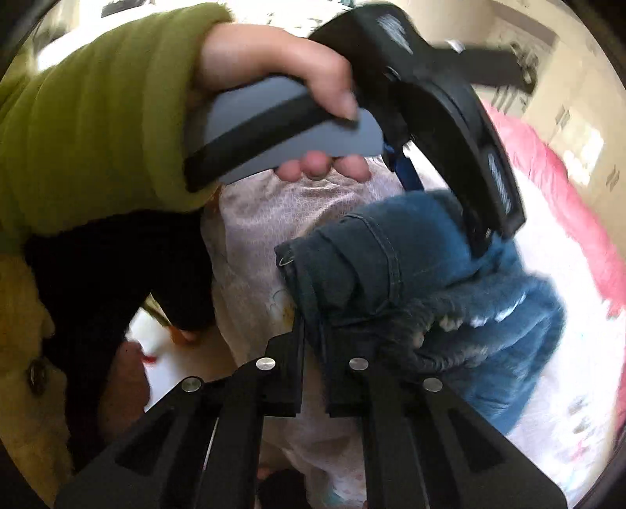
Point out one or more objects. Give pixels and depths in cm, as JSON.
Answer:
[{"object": "pants", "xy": [372, 266], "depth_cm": 11.5}]

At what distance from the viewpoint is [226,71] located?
6.7 centimetres

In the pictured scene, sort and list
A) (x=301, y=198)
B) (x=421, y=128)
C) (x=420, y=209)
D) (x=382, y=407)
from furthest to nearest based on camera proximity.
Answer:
1. (x=301, y=198)
2. (x=420, y=209)
3. (x=421, y=128)
4. (x=382, y=407)

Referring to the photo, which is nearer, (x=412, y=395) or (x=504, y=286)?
(x=412, y=395)

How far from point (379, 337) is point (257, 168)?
9.8 cm

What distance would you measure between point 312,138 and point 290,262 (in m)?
0.06

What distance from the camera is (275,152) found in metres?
0.10

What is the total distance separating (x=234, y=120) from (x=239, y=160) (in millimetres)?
18

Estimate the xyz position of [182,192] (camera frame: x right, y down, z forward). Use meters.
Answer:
(-0.058, -0.029, 0.094)

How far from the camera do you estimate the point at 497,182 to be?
0.08 metres

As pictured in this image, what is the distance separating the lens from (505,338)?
111mm

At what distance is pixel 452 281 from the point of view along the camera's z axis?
12.5 cm

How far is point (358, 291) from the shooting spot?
0.11m

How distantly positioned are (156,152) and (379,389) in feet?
0.38

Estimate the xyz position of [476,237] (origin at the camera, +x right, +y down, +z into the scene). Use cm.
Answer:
(10.1, -1.2, 12.1)

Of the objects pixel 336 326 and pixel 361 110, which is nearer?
pixel 361 110

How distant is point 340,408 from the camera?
65 mm

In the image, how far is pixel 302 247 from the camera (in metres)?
0.12
